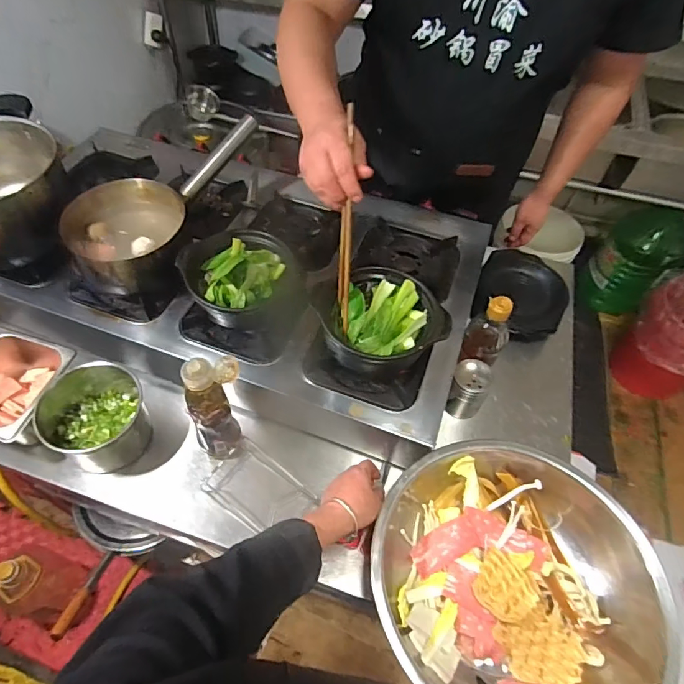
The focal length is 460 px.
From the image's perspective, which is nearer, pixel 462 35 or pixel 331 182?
pixel 331 182

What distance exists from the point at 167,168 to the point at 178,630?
2.914 ft

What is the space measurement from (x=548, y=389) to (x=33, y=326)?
100.7 centimetres

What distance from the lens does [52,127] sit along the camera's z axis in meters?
1.278

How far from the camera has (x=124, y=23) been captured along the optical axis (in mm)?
1475

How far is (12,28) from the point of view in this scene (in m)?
1.128

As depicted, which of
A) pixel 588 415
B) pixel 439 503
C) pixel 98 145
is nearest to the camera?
pixel 439 503

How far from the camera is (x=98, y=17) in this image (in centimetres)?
137.6

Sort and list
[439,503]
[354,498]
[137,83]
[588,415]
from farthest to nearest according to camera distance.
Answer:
[588,415] > [137,83] > [439,503] > [354,498]

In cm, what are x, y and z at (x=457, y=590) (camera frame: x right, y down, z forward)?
(15.4, 33.6, 61.0)

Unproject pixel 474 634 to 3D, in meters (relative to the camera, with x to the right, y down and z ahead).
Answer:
(0.169, 0.379, 0.583)

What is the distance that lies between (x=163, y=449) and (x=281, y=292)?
0.368 metres

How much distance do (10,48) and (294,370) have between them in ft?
3.863

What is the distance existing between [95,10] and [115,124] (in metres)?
0.301

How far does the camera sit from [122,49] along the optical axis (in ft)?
4.884

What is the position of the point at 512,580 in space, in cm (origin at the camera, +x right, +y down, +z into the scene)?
(22.3, 31.7, 60.7)

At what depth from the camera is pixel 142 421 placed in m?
0.716

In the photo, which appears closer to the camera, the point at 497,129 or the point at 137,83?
the point at 497,129

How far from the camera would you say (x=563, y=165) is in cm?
104.8

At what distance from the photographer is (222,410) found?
0.625 meters

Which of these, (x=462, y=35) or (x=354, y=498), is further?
(x=462, y=35)

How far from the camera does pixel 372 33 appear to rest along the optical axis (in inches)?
33.03

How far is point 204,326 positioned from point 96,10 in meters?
1.243
